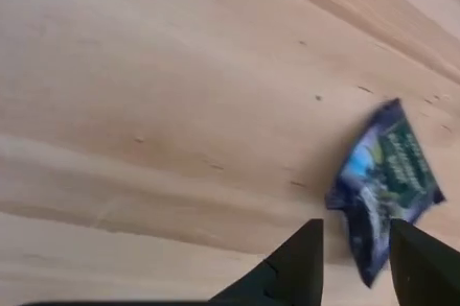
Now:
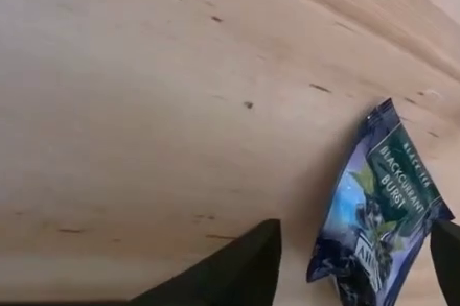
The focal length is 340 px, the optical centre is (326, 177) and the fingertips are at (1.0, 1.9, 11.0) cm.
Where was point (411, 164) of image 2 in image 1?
[412, 151]
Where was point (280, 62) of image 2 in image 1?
[339, 70]
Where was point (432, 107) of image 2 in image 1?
[445, 107]
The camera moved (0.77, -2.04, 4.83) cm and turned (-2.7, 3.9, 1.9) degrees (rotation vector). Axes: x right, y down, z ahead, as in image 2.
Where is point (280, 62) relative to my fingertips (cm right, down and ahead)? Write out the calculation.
Same point in image 1: (339, 70)
Lens distortion: small
Corrected for the turn = (339, 70) rotated by (2.7, -3.9, -1.9) degrees = (312, 52)
Shift in x = 312 - 280 = 32 px
Pixels from centre = 312 - 326 = -14 px
Depth = (focal length * move right - pixels from centre * move ahead) / shift = (340 * 0.77 - (-14) * 4.83) / 32 = (261.8 - (-67.62)) / 32 = 329.42 / 32 = 10.3 cm
Right of the camera = (x - centre x) * depth / focal length = (280 - 326) * 10.3 / 340 = -1.4 cm
Down from the camera = (y - centre y) * depth / focal length = (62 - 177) * 10.3 / 340 = -3.5 cm
From the fingertips = (right, down, depth) - fingertips = (-1.4, -3.5, 10.3) - (1.0, 1.9, 11.0) = (-2.4, -5.4, -0.7) cm
Would closing now pinch that exact spot? no
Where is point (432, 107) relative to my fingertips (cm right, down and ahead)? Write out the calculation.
Same point in image 1: (445, 107)
Lens distortion: small
Corrected for the turn = (445, 107) rotated by (2.7, -3.9, -1.9) degrees = (418, 88)
Shift in y = 88 - 107 = -19 px
Pixels from centre = 88 - 177 = -89 px
Depth = (focal length * move down - pixels from centre * move ahead) / shift = (340 * (-2.04) - (-89) * 4.83) / (-19) = (-693.6 - (-429.87)) / (-19) = -263.73 / (-19) = 13.9 cm
Right of the camera = (x - centre x) * depth / focal length = (432 - 326) * 13.9 / 340 = 4.3 cm
Down from the camera = (y - centre y) * depth / focal length = (107 - 177) * 13.9 / 340 = -2.9 cm
From the fingertips = (right, down, depth) - fingertips = (4.3, -2.9, 13.9) - (1.0, 1.9, 11.0) = (3.3, -4.8, 2.9) cm
Would closing now pinch that exact spot? no
